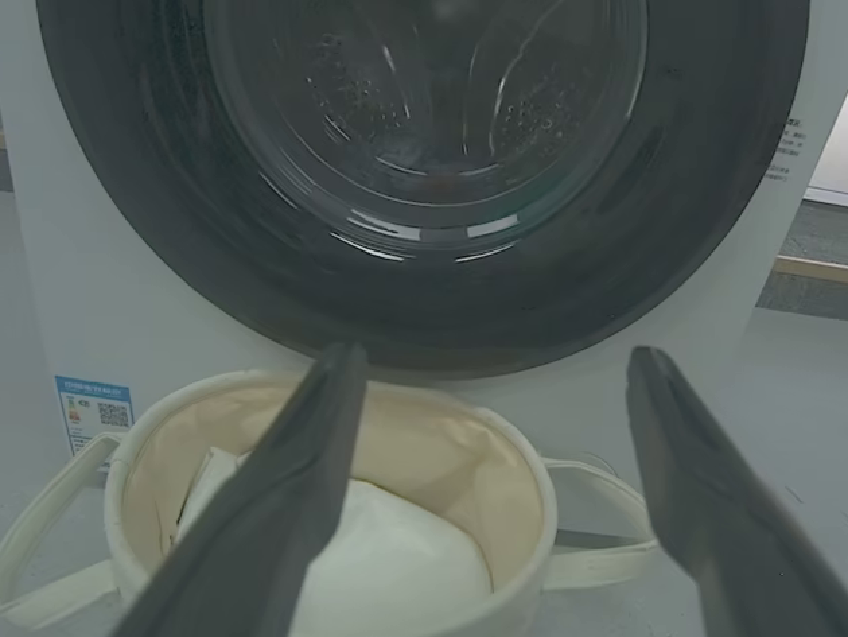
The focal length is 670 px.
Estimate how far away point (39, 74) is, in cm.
46.1
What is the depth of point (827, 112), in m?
0.480
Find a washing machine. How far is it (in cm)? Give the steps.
Location: (430, 62)
Opposite edges: (8, 150), (819, 150)
Size in the image = 819 - 8 = 811 px
Actual size: about 60.8 cm
Depth = focal length * actual size / size in the image = 670 * 60.8 / 811 = 50.2 cm
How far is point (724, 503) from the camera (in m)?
0.073
